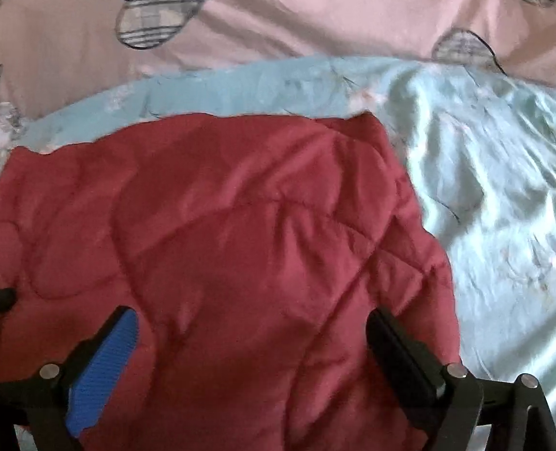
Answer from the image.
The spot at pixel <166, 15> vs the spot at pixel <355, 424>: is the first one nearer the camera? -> No.
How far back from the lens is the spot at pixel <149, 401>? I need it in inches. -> 4.3 inches.
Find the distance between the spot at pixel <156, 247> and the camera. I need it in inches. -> 6.1 inches.
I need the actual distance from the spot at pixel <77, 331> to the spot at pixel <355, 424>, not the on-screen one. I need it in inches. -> 5.7 inches.
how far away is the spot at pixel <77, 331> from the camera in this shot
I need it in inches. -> 5.0 inches.
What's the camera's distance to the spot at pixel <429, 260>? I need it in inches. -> 5.7 inches.
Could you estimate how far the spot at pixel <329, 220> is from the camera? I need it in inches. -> 6.4 inches.
